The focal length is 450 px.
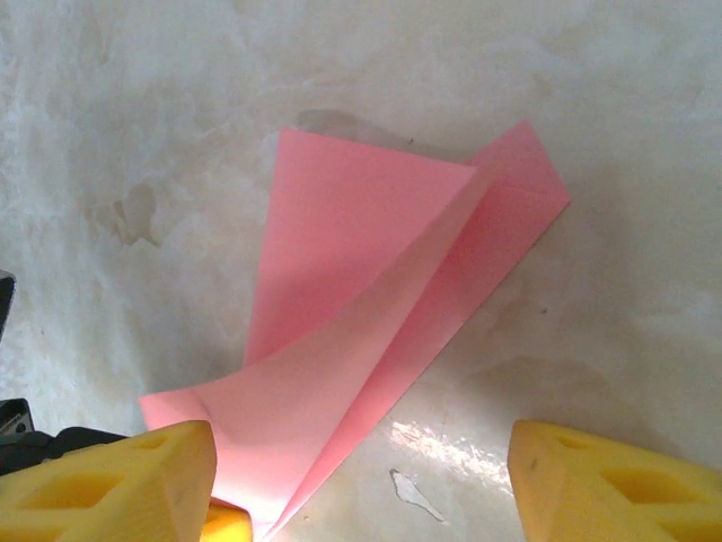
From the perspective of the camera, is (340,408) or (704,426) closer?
(704,426)

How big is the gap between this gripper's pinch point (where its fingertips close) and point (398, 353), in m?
0.025

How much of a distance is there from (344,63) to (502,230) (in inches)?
2.46

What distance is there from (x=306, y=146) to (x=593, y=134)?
0.075 meters

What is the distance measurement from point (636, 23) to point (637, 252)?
40 mm

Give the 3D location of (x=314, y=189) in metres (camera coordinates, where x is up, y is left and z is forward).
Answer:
(0.024, 0.013, 0.124)

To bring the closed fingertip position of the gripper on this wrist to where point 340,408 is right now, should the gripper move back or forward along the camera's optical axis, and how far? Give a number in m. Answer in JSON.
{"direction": "forward", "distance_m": 0.029}

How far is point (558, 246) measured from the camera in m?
0.087

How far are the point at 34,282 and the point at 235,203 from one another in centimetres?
22.6

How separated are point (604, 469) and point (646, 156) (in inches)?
2.09

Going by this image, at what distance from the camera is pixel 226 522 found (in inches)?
5.28

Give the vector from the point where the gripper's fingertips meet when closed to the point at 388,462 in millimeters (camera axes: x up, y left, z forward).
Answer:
(-14, -7, 24)

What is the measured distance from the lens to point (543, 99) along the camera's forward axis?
0.087 m

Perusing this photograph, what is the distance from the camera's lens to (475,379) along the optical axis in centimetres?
10.0

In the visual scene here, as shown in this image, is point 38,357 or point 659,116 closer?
point 659,116

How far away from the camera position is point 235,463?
5.78 inches

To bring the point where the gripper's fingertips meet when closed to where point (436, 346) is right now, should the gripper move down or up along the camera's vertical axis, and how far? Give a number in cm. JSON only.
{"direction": "up", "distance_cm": 1.9}

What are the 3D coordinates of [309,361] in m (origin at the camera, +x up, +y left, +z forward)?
(-0.025, 0.015, 0.127)

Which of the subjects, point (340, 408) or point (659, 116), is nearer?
point (659, 116)

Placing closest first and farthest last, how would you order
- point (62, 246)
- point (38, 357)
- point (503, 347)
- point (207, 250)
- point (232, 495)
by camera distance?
point (503, 347)
point (232, 495)
point (207, 250)
point (62, 246)
point (38, 357)

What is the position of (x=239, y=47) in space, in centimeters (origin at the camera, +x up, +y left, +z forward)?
(7.4, 3.9, 14.3)

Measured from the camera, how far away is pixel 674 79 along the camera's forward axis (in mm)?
74

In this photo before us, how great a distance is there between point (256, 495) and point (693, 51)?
15.4cm

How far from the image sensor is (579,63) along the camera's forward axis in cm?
8.2

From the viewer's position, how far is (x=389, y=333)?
0.110m

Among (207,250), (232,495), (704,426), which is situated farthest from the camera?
(207,250)

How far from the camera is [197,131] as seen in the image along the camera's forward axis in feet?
0.527
